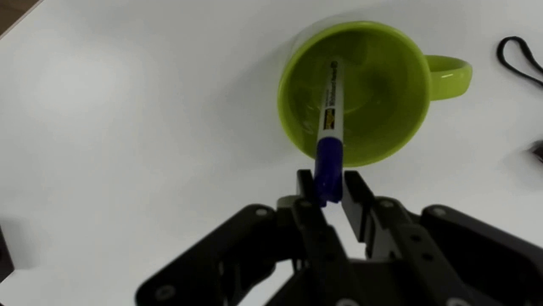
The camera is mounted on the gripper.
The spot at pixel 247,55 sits 264 millimeters from the camera.
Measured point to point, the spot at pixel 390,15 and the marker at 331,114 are 116 millimeters apart.
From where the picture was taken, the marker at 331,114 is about 186 millimeters away.
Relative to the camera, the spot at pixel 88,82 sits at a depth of 284 millimeters.
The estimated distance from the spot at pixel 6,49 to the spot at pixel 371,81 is 318 millimeters.
